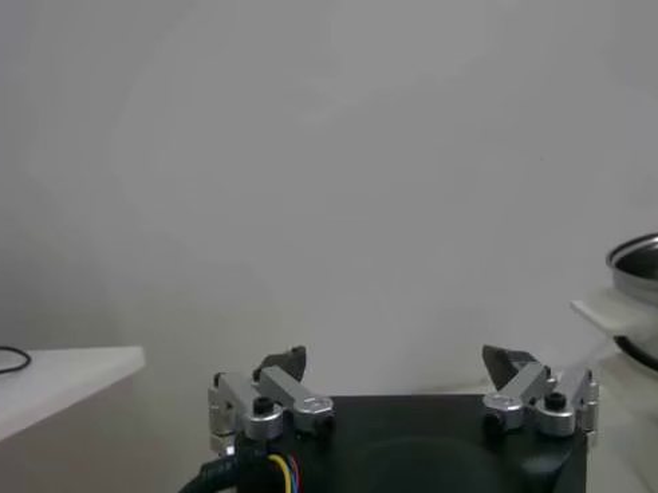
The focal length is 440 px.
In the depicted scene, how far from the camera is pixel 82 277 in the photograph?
2.449ft

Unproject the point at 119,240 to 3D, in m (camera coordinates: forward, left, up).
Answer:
(0.727, 0.328, 0.009)

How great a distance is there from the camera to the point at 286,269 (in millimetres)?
692

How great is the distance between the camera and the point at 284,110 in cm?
65.9

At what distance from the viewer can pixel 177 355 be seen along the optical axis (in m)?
0.740

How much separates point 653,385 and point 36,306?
33.72 inches

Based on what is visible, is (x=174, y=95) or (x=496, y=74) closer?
(x=496, y=74)

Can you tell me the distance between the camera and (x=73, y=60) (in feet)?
2.304

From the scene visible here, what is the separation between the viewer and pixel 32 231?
2.460ft

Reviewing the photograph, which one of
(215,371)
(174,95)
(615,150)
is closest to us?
(615,150)

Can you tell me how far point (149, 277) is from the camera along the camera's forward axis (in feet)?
2.389

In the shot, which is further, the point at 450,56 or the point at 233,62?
the point at 233,62

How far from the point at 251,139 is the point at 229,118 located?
0.146 ft

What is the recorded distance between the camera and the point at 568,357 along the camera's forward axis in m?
0.646

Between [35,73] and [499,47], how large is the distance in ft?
2.271

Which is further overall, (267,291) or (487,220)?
(267,291)

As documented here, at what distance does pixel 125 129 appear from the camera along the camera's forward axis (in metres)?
0.702

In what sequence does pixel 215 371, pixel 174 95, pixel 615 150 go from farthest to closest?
pixel 215 371
pixel 174 95
pixel 615 150

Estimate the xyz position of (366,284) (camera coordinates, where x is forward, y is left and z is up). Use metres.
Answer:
(0.676, -0.059, -0.059)

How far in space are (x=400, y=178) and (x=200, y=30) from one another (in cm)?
36.2

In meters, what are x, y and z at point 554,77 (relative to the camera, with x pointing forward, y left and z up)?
(0.593, -0.315, 0.237)

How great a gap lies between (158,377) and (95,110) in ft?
1.413

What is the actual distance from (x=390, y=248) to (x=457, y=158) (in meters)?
0.164
